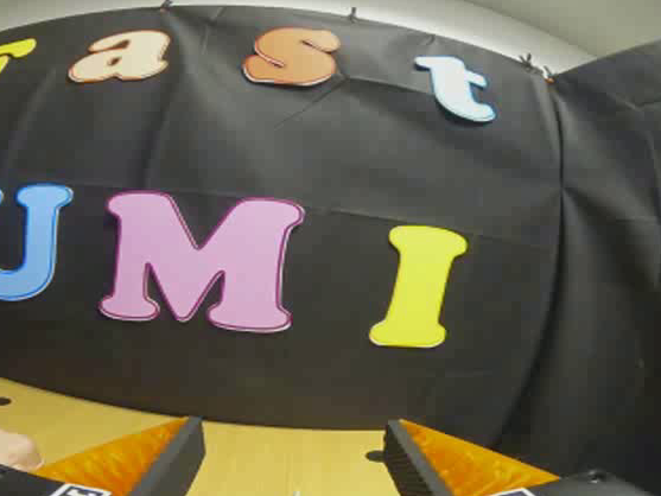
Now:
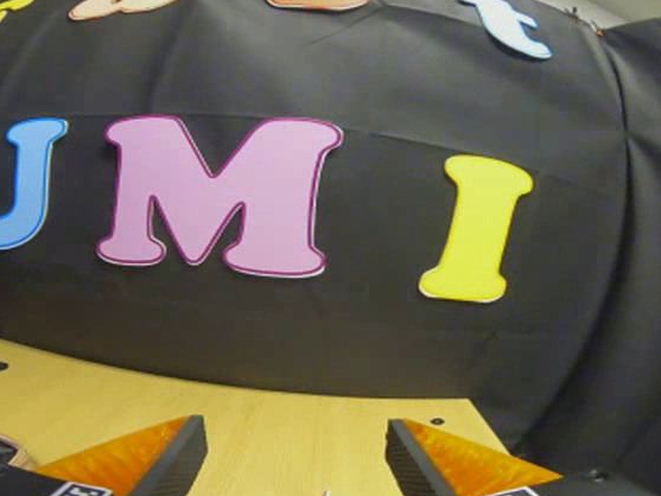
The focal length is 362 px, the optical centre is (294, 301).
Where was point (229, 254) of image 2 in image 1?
[212, 313]
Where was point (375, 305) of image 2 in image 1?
[333, 353]
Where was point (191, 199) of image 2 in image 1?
[180, 267]
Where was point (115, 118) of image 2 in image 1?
[115, 190]
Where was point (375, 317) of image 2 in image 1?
[332, 363]
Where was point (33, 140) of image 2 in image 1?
[41, 205]
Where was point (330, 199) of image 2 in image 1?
[294, 268]
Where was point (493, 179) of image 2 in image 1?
[431, 245]
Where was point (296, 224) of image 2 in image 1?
[266, 289]
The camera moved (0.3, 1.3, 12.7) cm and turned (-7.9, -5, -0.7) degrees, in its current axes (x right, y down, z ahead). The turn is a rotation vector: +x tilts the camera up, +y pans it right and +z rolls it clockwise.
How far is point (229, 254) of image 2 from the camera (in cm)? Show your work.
In image 1: (212, 313)
Lens distortion: too large to triangulate
Estimated depth ≈ 55.8 cm
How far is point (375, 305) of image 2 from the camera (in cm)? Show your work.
In image 1: (333, 353)
Lens distortion: too large to triangulate
Estimated depth ≈ 59.9 cm
